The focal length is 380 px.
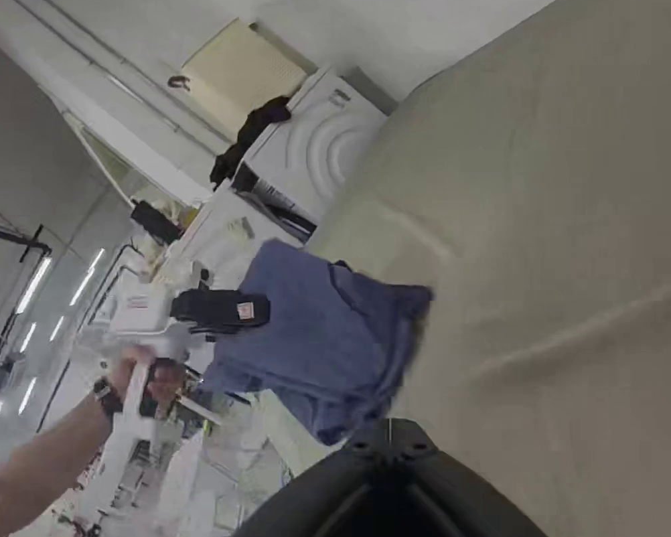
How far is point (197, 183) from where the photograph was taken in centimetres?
205.4

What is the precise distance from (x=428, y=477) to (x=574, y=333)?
204 millimetres

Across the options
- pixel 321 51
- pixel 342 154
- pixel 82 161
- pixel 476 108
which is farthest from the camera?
pixel 82 161

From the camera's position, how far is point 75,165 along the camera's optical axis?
15.015 ft

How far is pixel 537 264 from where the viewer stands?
28.2 cm

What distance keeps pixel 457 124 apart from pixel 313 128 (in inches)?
31.18

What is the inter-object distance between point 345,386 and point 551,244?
237 millimetres

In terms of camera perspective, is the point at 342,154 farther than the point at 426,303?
Yes

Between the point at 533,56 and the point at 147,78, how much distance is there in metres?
2.179

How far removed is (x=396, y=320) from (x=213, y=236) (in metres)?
0.952

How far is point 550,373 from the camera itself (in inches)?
8.41

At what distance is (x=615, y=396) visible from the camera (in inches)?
6.45

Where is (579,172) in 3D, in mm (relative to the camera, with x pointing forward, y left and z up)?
(292, -221, 89)

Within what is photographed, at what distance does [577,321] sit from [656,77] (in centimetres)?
27.3

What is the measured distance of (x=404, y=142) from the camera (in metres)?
0.916

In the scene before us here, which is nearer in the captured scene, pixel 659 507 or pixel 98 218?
pixel 659 507

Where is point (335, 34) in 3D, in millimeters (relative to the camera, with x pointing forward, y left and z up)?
(1385, 28, 962)

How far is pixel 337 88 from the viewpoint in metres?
1.406

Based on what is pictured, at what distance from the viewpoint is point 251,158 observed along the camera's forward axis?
4.124ft

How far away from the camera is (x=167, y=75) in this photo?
2.001 metres

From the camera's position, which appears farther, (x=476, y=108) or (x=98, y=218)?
(x=98, y=218)

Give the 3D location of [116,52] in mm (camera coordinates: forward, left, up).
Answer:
(1871, 1394, 1284)

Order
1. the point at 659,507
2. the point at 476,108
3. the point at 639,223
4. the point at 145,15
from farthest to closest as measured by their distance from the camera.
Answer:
the point at 145,15 > the point at 476,108 > the point at 639,223 > the point at 659,507
